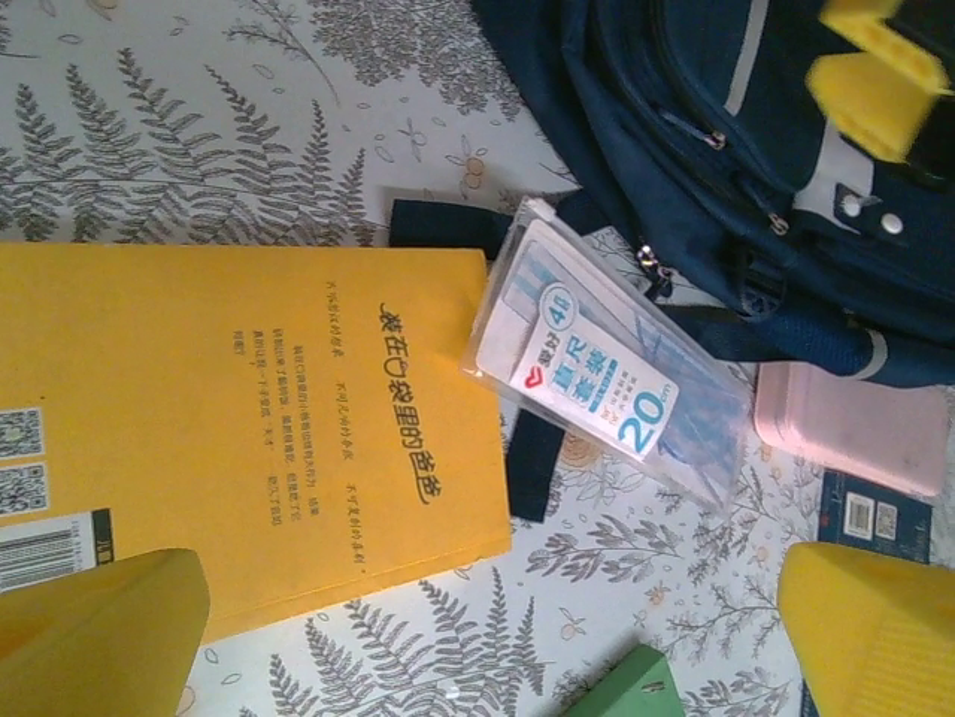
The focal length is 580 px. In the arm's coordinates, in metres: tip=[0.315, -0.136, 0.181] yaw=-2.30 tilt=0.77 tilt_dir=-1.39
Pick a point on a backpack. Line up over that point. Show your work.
Backpack: at (675, 105)
Spot straight below the gripper: (292, 494)
Gap right in the image ≈ 0.170 m
Gap up in the image ≈ 0.184 m
Image right, in the arm's axes = (cos(yaw), sin(yaw)) = (cos(-2.30), sin(-2.30)) = (-0.666, -0.746)
Image up, in the arm's axes = (-sin(yaw), cos(yaw)) = (0.746, -0.666)
Move = gap right · image right + gap up · image up = 0.170 · (-0.666, -0.746) + 0.184 · (0.746, -0.666) = (0.024, -0.249) m
Target = tip + move = (0.315, -0.136) + (0.024, -0.249) = (0.339, -0.385) m
Distance to move = √(0.024² + (-0.249)²) = 0.250 m
Lined up before moving (within 0.02 m)? 0.250 ≥ 0.02, so no
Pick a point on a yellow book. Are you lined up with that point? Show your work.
Yellow book: at (260, 410)
Spot straight below the gripper: (292, 494)
Gap right in the image ≈ -0.014 m
Gap up in the image ≈ 0.032 m
Image right, in the arm's axes = (cos(yaw), sin(yaw)) = (cos(-2.30), sin(-2.30)) = (-0.666, -0.746)
Image up, in the arm's axes = (-sin(yaw), cos(yaw)) = (0.746, -0.666)
Move = gap right · image right + gap up · image up = -0.014 · (-0.666, -0.746) + 0.032 · (0.746, -0.666) = (0.033, -0.011) m
Target = tip + move = (0.315, -0.136) + (0.033, -0.011) = (0.348, -0.147) m
Distance to move = √(0.033² + (-0.011)²) = 0.035 m
Lined up (within 0.02 m)? 0.035 ≥ 0.02, so no
